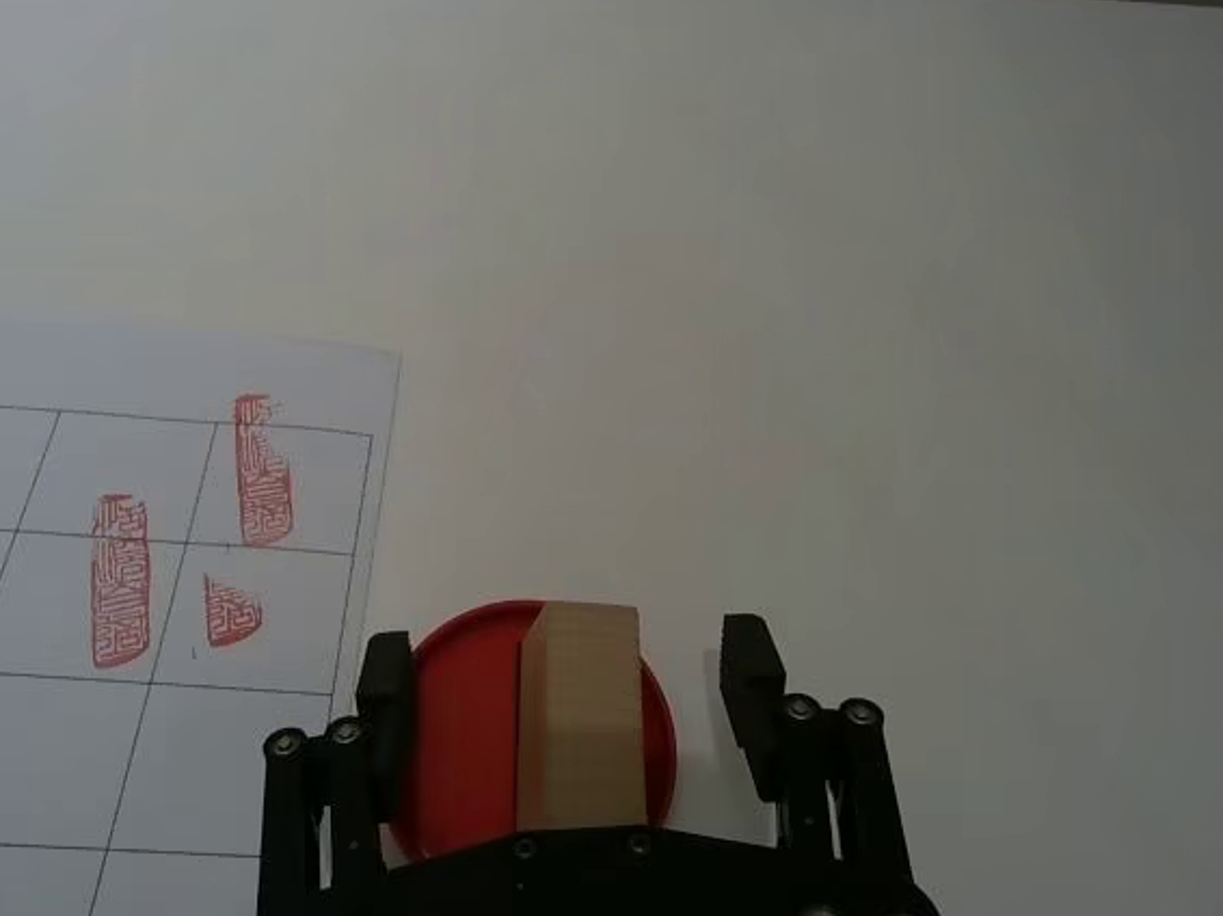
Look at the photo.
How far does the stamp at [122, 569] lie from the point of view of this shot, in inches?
8.1 inches
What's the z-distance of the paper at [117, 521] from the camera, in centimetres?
21.0 centimetres
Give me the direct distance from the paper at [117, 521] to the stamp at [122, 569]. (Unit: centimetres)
1.3 centimetres
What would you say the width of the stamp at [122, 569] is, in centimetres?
1.4 centimetres
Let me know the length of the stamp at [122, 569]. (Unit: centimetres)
4.3 centimetres
